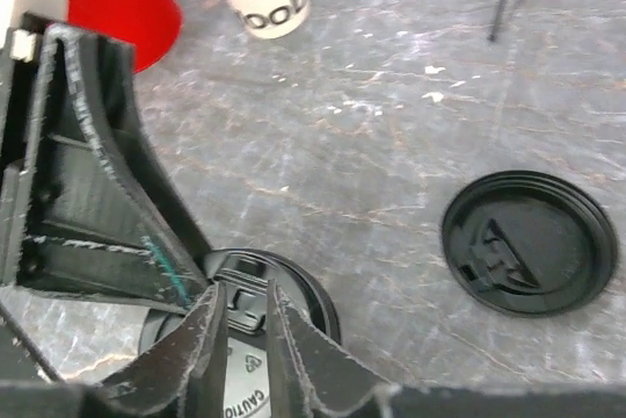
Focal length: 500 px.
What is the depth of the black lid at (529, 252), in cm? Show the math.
True size: about 8.7 cm
Edges: (529, 172), (529, 315)
Size in pixels = 315 - 172 = 143 px
Depth = focal length * true size / size in pixels = 500 * 8.7 / 143 = 30.4 cm
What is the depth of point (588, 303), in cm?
26.6
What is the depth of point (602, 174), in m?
0.304
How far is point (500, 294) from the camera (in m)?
0.290
